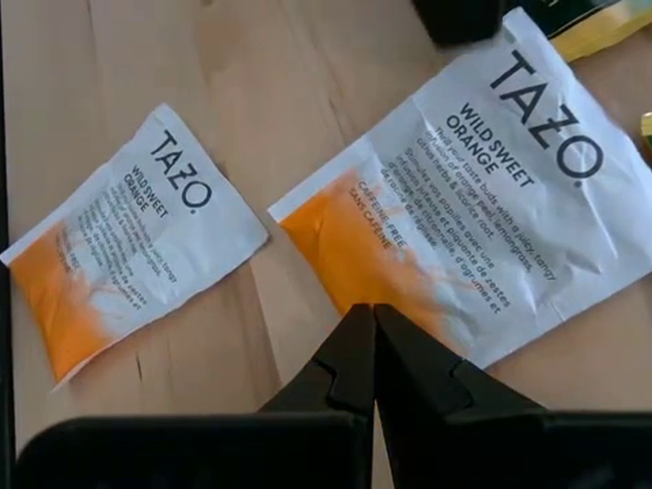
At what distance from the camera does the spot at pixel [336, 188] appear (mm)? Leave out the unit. 124
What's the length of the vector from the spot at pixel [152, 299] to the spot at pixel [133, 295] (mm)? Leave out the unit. 7
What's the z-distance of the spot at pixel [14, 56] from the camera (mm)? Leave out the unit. 201
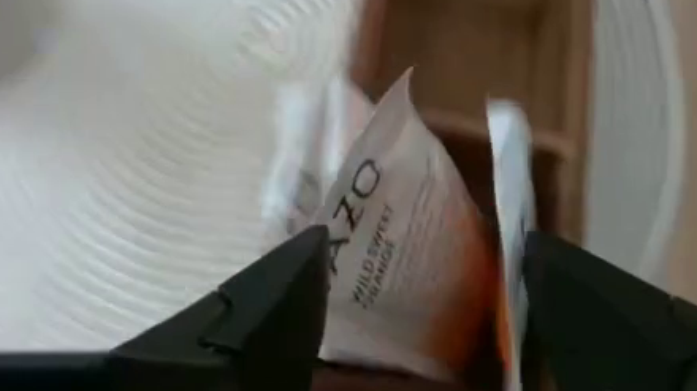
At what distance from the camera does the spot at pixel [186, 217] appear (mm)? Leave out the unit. 199
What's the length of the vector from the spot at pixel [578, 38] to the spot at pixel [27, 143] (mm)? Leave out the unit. 210
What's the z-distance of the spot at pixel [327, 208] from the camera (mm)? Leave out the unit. 114
